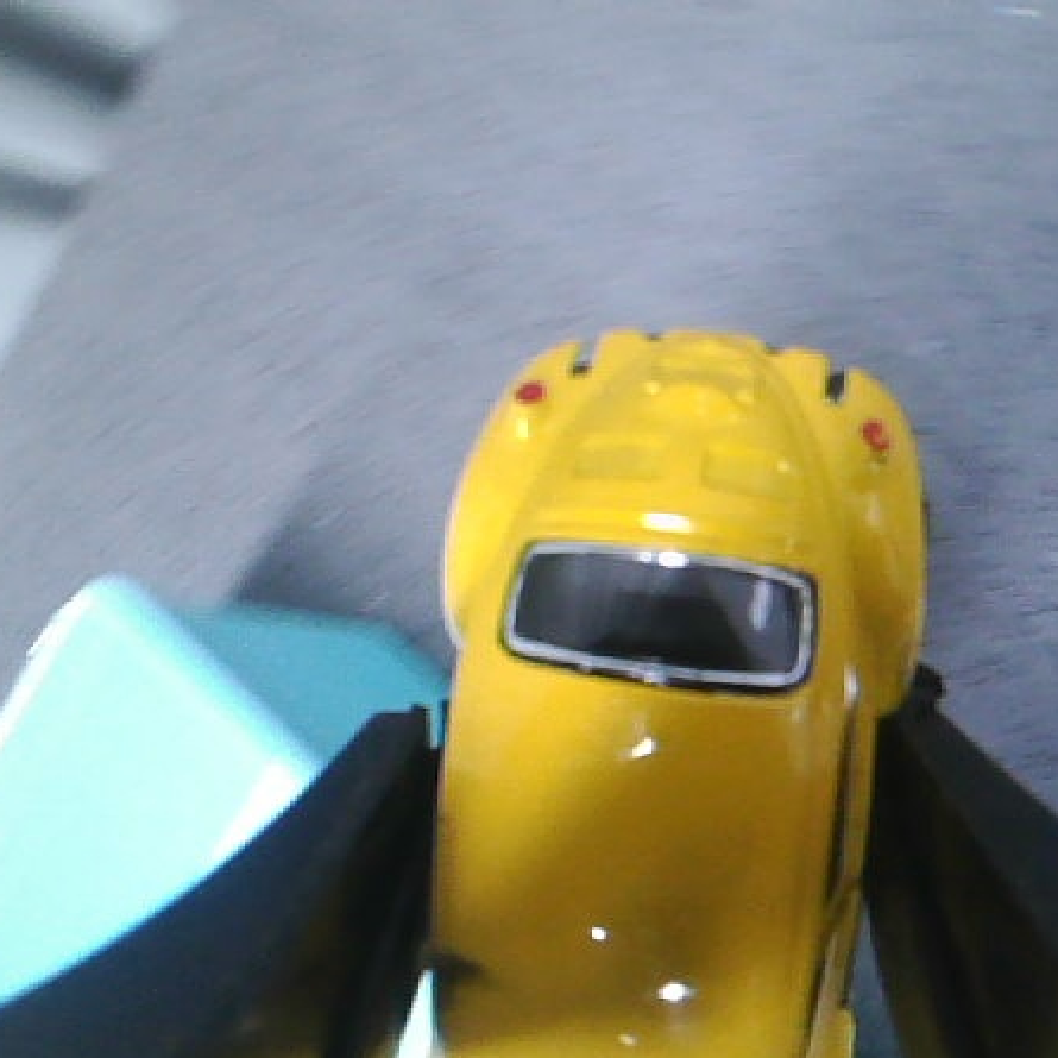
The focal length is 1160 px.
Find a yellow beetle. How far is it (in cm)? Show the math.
Pixel: (685, 545)
Edges: (449, 731), (872, 746)
Apparent size = √((872 − 449)² + (746 − 731)²) = 423 px
Actual size ≈ 3.9 cm
Depth = focal length × actual size ÷ apparent size = 1160 × 3.9 ÷ 423 = 10.7 cm
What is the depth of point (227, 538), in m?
0.40
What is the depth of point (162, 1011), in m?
0.07
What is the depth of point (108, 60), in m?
0.43
